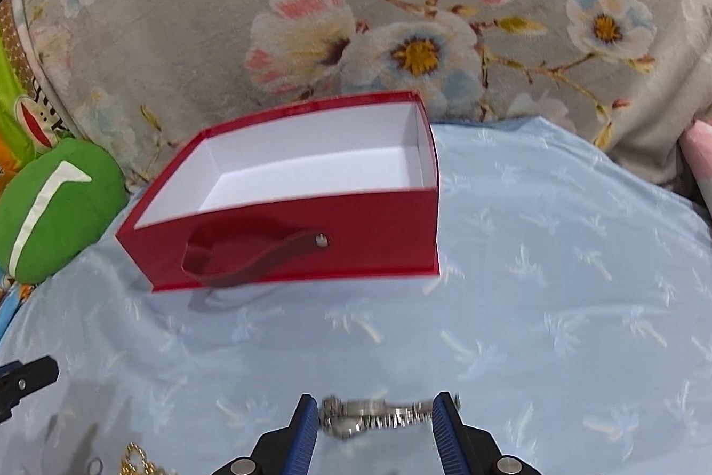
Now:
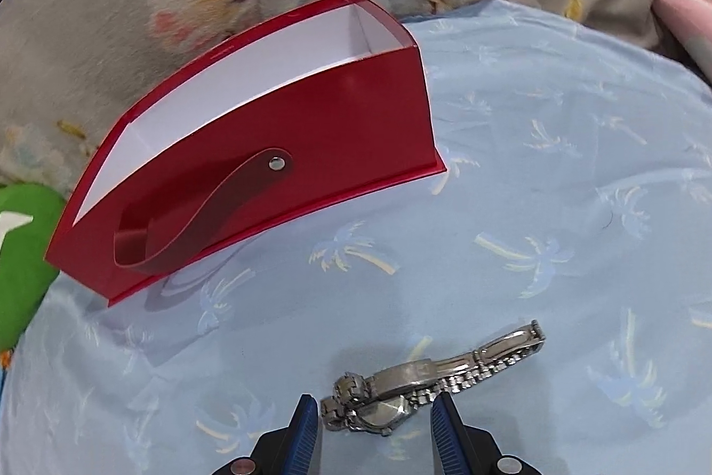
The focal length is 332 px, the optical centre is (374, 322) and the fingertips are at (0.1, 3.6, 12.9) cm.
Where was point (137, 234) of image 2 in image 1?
[203, 251]
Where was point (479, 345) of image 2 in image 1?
[418, 401]
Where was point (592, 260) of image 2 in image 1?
[520, 365]
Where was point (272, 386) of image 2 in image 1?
[276, 393]
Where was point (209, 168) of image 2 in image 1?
[270, 224]
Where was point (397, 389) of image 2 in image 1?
[359, 414]
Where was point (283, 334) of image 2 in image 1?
[295, 362]
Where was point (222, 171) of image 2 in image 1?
[280, 231]
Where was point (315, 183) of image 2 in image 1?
[344, 259]
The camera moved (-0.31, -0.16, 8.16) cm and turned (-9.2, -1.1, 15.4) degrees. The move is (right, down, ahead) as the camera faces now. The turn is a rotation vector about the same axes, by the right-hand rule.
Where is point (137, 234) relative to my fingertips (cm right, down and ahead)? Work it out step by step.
In image 1: (203, 251)
Lens distortion: too large to triangulate
Depth ≈ 18.2 cm
Right of the camera ≈ -16.6 cm
Down from the camera ≈ -6.2 cm
Offset = (right, down, depth) - fingertips = (-16.6, -6.2, 18.2) - (0.1, 3.6, 12.9) = (-16.7, -9.8, 5.3) cm
Between the fingers? no
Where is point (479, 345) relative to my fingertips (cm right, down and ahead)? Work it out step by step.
In image 1: (418, 401)
Lens distortion: small
Without the rotation = (418, 401) rotated by (9.2, 1.1, -15.4) degrees = (435, 332)
Parallax in x = 435 - 479 = -44 px
Pixels from centre = 435 - 374 = 61 px
Depth = (focal length * move right - pixels from centre * move ahead) / parallax = (332 * (-0.31) - 61 * 8.16) / (-44) = (-102.92 - 497.76) / (-44) = -600.68 / (-44) = 13.7 cm
Right of the camera ≈ 4.5 cm
Down from the camera ≈ 1.0 cm
Offset = (right, down, depth) - fingertips = (4.5, 1.0, 13.7) - (0.1, 3.6, 12.9) = (4.4, -2.6, 0.8) cm
Between the fingers? no
